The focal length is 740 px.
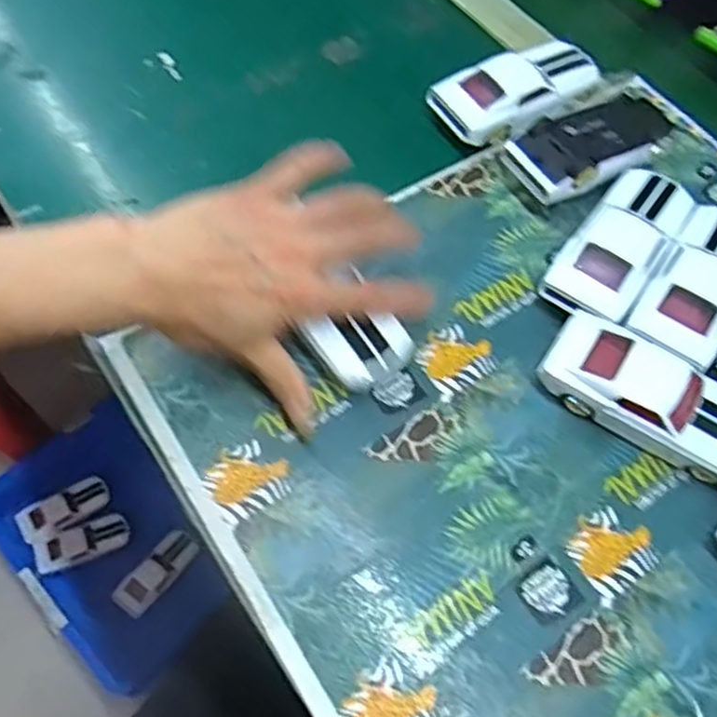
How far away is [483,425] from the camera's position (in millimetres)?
435

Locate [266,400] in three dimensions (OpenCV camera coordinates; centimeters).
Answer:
(-5.4, 2.5, 44.1)

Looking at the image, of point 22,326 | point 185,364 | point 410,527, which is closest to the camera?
point 22,326

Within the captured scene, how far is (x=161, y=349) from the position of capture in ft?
1.483

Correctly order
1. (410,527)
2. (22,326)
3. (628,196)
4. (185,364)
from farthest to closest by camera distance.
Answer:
(628,196), (185,364), (410,527), (22,326)

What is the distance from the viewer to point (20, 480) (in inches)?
44.07

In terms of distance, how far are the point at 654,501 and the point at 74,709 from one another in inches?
36.58

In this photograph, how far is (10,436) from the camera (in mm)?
1098

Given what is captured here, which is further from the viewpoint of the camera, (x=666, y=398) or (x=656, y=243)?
(x=656, y=243)

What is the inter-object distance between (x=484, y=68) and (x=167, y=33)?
254 millimetres

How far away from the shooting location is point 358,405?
0.440 m

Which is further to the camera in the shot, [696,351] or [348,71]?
[348,71]

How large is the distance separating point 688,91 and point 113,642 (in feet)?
3.243

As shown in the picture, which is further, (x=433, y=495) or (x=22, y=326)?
(x=433, y=495)

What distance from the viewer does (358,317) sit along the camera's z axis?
434 mm

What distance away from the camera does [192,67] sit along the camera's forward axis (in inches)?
22.68

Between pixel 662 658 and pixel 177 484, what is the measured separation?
0.268 m

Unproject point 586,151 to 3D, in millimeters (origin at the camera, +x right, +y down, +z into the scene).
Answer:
(154, -140, 500)

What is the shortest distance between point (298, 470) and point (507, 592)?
0.131 m

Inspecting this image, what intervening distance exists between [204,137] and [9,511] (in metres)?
0.800

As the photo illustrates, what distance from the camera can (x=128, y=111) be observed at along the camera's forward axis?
0.566 metres

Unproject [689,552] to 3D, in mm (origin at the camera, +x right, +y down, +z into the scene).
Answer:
(180, 105, 401)

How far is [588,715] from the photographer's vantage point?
36.0 centimetres
